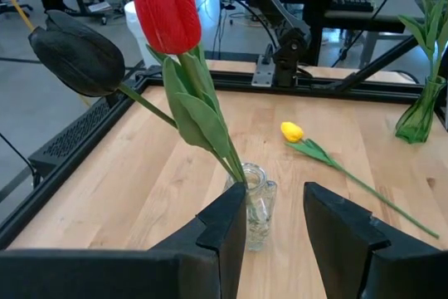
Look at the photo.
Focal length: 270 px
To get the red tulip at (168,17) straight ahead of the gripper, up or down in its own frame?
It's up in the gripper's frame.
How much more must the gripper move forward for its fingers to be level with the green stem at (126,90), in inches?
That'd be 3.1 in.
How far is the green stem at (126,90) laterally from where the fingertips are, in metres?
Estimate: 0.091 m to the left.
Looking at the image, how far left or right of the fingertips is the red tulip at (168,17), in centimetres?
About 5.9 cm to the left.
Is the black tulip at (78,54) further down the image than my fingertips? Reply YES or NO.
NO.
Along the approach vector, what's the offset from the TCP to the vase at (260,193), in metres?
0.180 m along the approach axis.
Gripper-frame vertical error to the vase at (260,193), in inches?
Go 3.8 in down.
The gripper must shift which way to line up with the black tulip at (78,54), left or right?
Going by the photo, left.
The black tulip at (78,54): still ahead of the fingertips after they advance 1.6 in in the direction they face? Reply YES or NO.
YES
